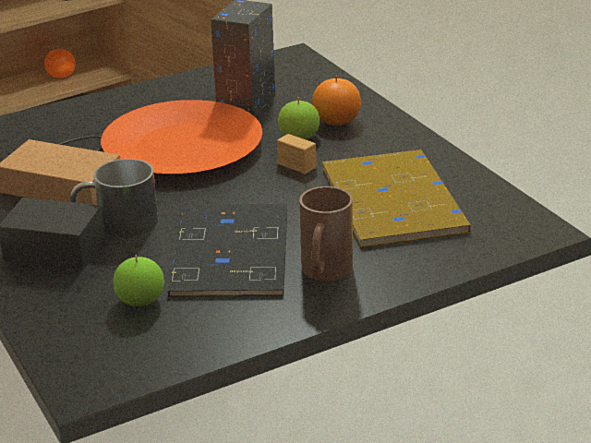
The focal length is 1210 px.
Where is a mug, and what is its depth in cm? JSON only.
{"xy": [326, 233], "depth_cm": 156.4}
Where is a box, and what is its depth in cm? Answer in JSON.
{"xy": [52, 233], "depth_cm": 162.0}
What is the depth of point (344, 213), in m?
1.56
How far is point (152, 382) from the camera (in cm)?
142.9
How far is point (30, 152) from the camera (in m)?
1.84
